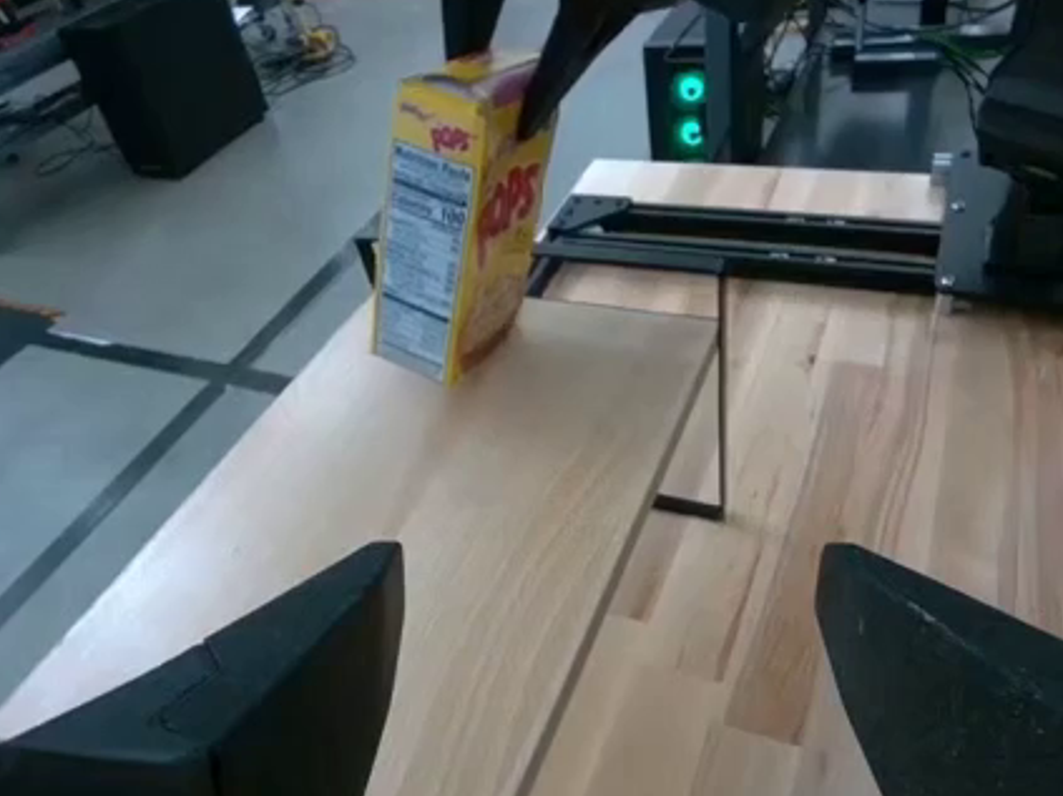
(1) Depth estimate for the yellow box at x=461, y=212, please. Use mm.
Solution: 315 millimetres
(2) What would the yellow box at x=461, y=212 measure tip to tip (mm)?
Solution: 136 millimetres
